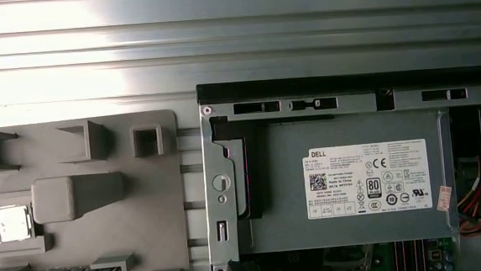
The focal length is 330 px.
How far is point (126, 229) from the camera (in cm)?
35.2
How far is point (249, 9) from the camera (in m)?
0.368
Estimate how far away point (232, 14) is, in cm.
36.7
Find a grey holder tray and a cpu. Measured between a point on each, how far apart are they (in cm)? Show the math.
Grey holder tray: at (121, 229), depth ≈ 35.2 cm
Cpu: at (13, 222), depth ≈ 34.0 cm
Difference across the image ≈ 10.8 cm
Depth difference = 35.2 − 34.0 = 1.2 cm
Total distance = √(difference across the image² + depth difference²) = √(10.8² + 1.2²) = 10.9 cm
